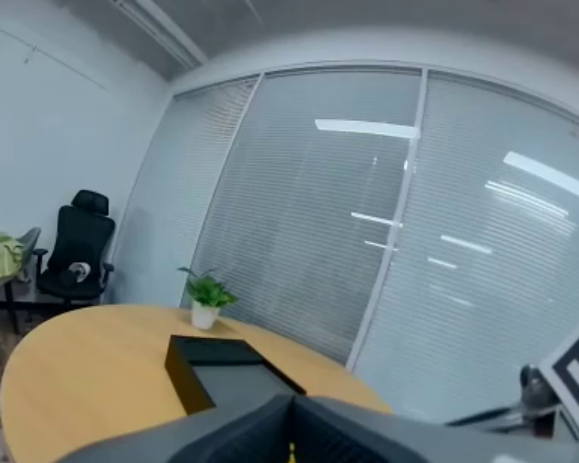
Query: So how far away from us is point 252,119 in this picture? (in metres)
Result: about 1.52 m
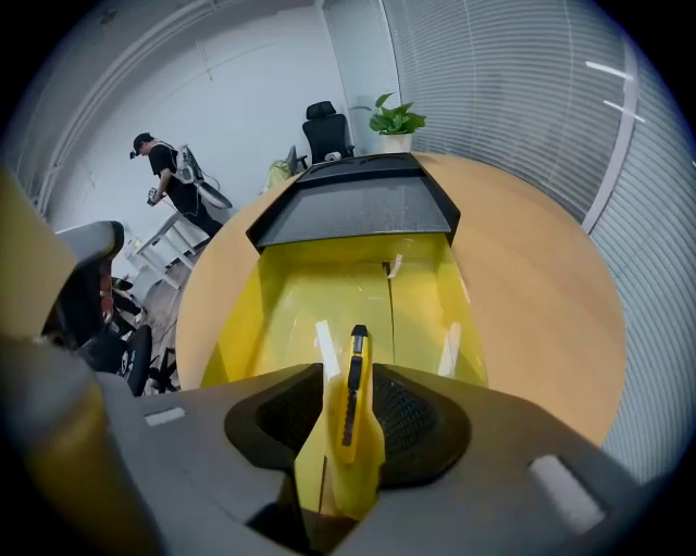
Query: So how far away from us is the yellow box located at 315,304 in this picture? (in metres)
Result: about 0.18 m
